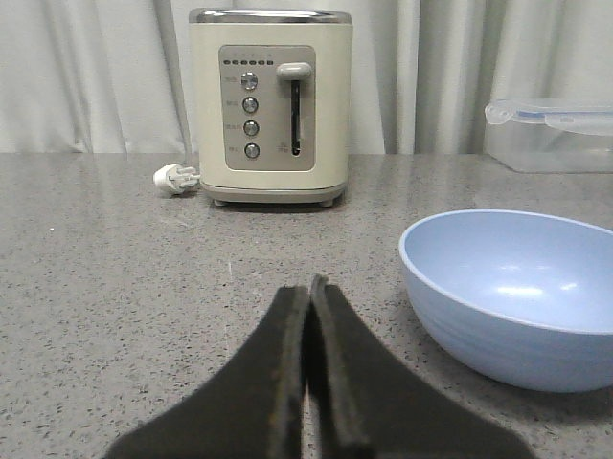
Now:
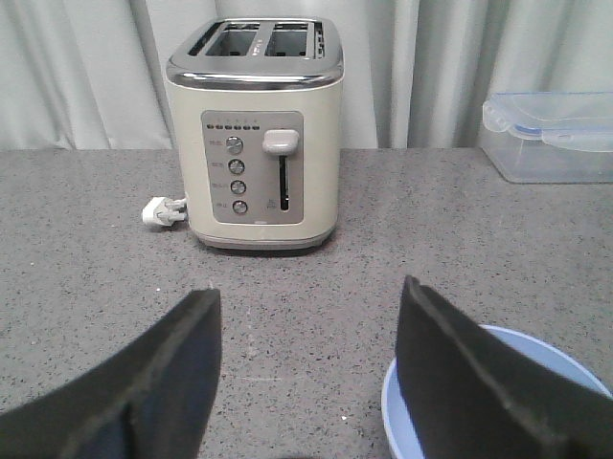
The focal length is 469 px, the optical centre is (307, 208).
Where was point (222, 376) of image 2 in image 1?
[229, 283]
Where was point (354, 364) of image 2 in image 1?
[368, 277]
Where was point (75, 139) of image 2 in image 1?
[92, 142]
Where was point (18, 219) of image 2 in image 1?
[31, 190]
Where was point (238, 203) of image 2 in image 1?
[251, 146]
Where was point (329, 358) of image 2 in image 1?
[341, 273]
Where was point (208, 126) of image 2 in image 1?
[225, 62]
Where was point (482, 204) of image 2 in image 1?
[491, 184]
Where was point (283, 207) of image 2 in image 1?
[294, 152]
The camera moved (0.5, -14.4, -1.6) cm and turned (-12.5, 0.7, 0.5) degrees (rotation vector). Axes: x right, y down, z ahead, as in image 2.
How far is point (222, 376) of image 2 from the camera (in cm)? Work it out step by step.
Same point in image 1: (229, 283)
Lens distortion: small
Corrected for the turn = (229, 283) rotated by (12.5, -0.7, -0.5) degrees = (224, 181)
Parallax in y = 181 − 376 = -195 px
Pixels from centre = 181 − 208 = -27 px
Depth = (focal length × move down − pixels from centre × move ahead) / parallax = (469 × (-14.4) − (-27) × (-1.6)) / (-195) = (-6753.6 − 43.2) / (-195) = -6796.8 / (-195) = 34.9 cm
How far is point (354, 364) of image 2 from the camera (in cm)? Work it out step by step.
Same point in image 1: (368, 277)
Lens distortion: small
Corrected for the turn = (368, 277) rotated by (12.5, -0.7, -0.5) degrees = (362, 174)
Parallax in y = 174 − 364 = -190 px
Pixels from centre = 174 − 208 = -34 px
Depth = (focal length × move down − pixels from centre × move ahead) / parallax = (469 × (-14.4) − (-34) × (-1.6)) / (-190) = (-6753.6 − 54.4) / (-190) = -6808 / (-190) = 35.8 cm
